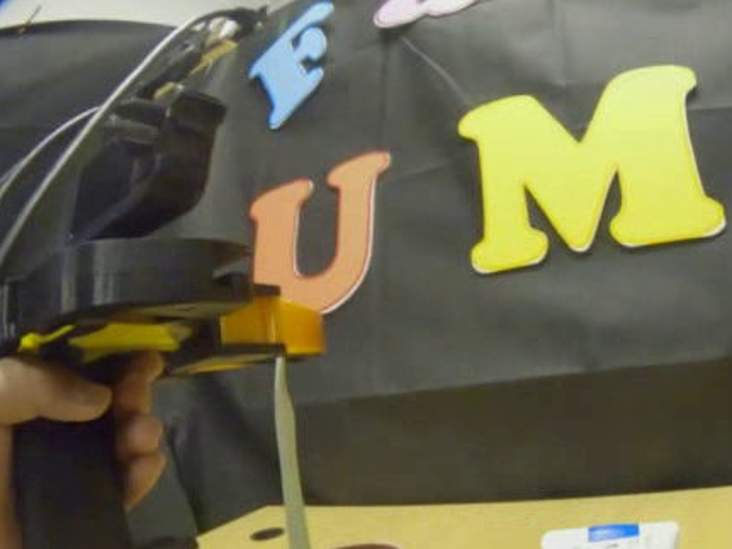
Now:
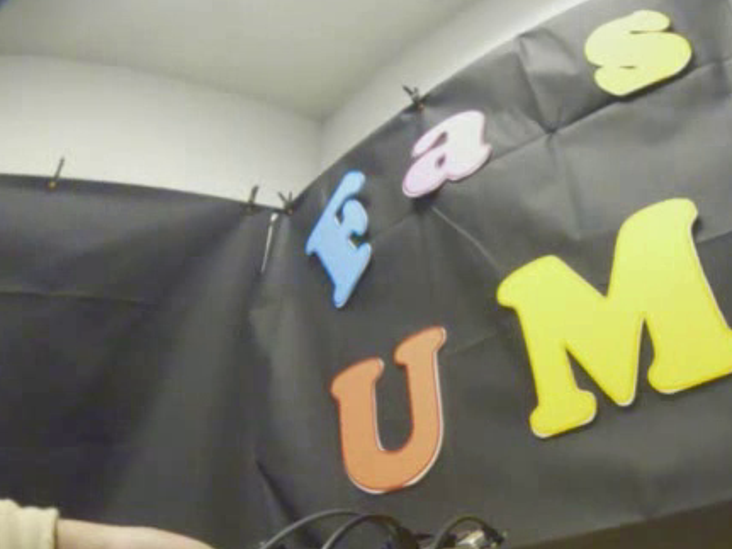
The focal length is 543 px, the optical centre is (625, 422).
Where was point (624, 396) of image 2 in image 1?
[580, 242]
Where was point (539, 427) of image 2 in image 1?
[480, 262]
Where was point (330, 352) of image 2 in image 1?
[255, 173]
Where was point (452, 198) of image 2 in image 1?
[428, 31]
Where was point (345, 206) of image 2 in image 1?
[304, 33]
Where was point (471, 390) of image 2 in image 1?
[409, 218]
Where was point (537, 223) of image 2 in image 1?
[519, 64]
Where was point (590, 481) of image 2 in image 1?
[529, 325]
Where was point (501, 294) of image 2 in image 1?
[463, 126]
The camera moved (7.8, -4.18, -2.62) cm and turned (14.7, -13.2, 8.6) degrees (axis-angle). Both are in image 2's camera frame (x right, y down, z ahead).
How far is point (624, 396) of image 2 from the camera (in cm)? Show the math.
In image 1: (580, 242)
Lens distortion: too large to triangulate
Depth by eye: about 77.1 cm
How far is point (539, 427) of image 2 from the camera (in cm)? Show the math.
In image 1: (480, 262)
Lens distortion: too large to triangulate
Depth by eye: about 83.2 cm
